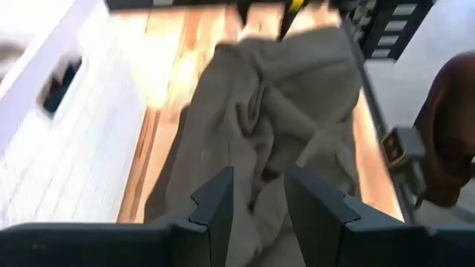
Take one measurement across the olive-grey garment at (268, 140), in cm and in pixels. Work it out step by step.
True size ≈ 26.1 cm
Opposite edges: (189, 106), (357, 179)
Size in the image = √((357 - 189)² + (179 - 106)²) = 183 px
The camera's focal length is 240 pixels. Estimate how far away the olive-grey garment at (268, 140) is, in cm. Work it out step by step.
Depth = focal length · true size / size in the image = 240 · 26.1 / 183 = 34.2 cm
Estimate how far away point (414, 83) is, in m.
1.310
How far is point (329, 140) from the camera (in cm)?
34.3
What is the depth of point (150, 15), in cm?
59.6
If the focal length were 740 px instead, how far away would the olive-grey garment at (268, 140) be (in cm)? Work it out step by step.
Depth = focal length · true size / size in the image = 740 · 26.1 / 183 = 105.5 cm
